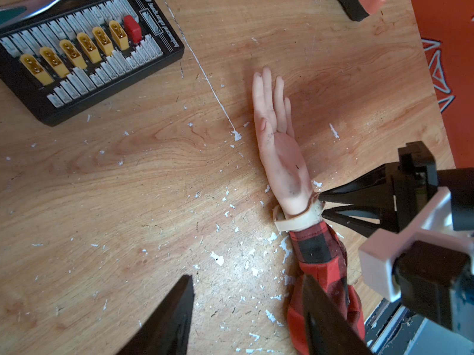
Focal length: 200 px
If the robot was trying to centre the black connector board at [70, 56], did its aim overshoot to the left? no
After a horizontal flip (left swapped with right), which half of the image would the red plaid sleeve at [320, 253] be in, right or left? left
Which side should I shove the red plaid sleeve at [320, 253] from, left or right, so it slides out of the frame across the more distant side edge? right
